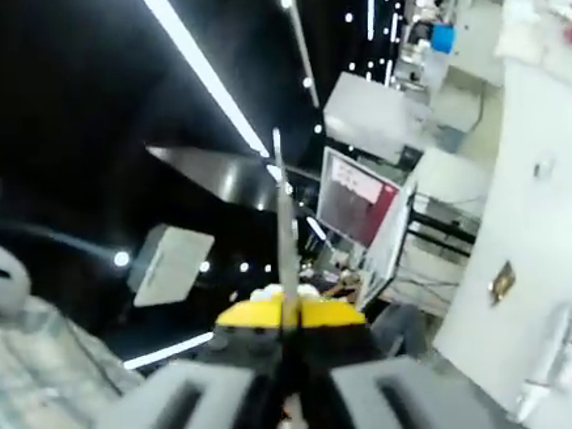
<question>Could you tell me how far apart the spot at (423, 134) and the spot at (520, 233) really are? Round it.</question>
<answer>15 feet.</answer>
<question>What's the depth to the spot at (262, 41)? Round it.</question>
<answer>9 feet.</answer>
<question>Would you say the spot at (101, 249) lies more than 4 feet from where the camera is?</question>
<answer>Yes.</answer>
<question>Where along the depth axis is the spot at (343, 90), counting from the camera? Round it.</question>
<answer>15 feet.</answer>
<question>What is the depth value of the spot at (520, 233)? Round it.</question>
<answer>1 foot.</answer>
<question>Between the spot at (462, 349) and the spot at (423, 134), which is nearer the lens?</question>
<answer>The spot at (462, 349).</answer>
<question>The spot at (494, 105) is how far from the spot at (101, 249)? Round it.</question>
<answer>15 feet.</answer>
